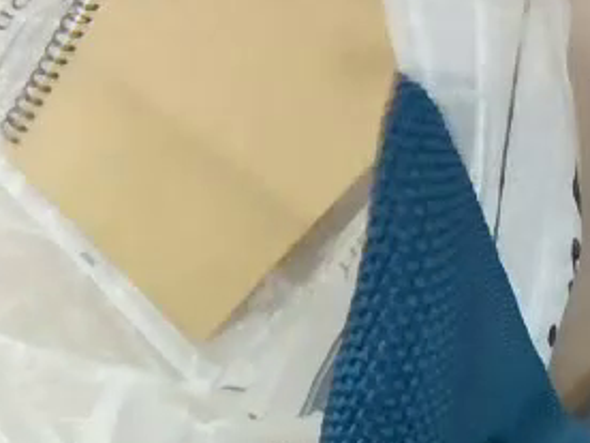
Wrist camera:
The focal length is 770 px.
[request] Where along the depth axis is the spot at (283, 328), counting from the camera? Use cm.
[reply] 37.6 centimeters
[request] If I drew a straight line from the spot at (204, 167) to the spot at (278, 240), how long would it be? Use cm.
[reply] 4.7 centimeters
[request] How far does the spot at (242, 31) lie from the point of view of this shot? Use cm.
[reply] 33.2 centimeters
